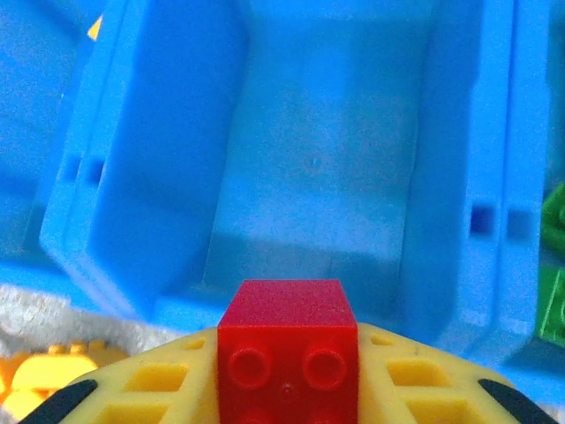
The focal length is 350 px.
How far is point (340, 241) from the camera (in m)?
0.222
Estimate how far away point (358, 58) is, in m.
0.239
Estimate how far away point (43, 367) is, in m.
0.212
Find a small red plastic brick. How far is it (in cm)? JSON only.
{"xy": [289, 344], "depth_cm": 7.1}
